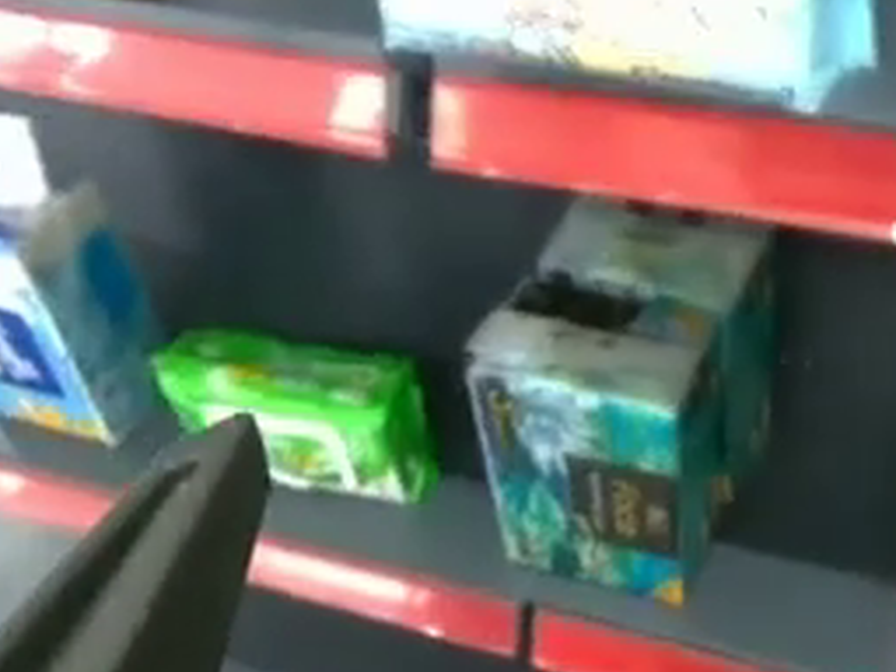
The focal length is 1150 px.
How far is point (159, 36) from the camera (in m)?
0.534
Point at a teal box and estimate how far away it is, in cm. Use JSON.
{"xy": [15, 274], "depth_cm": 77.3}
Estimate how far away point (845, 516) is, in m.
0.826
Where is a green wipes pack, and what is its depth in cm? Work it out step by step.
Pixel: (334, 400)
Endpoints: (163, 391), (429, 436)
Apparent span = √((429 - 163)² + (436 - 391)²) = 270 px
Real span ≈ 19.0 cm
Distance from the camera = focal length · real span / apparent span = 1150 · 19.0 / 270 = 80.9 cm
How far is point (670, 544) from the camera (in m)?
0.736
